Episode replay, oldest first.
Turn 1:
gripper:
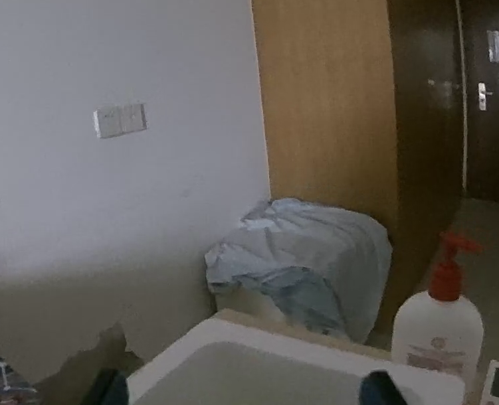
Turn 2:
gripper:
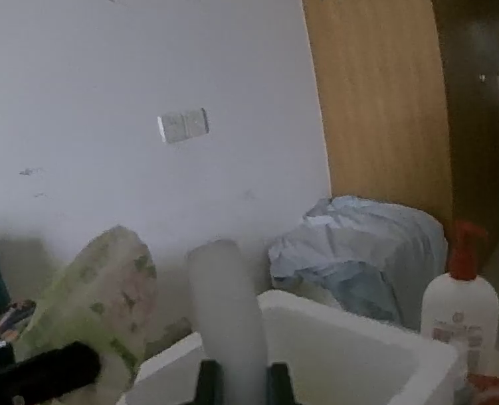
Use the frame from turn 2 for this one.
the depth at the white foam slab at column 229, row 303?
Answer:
13cm
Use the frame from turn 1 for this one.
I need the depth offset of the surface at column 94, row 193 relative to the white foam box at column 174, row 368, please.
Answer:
91cm
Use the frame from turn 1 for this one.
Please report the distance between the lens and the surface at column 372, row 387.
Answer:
9cm
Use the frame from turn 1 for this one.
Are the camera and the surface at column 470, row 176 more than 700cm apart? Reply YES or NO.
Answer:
NO
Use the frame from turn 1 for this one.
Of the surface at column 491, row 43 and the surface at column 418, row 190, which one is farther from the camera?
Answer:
The surface at column 491, row 43
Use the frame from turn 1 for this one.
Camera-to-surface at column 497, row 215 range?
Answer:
304cm
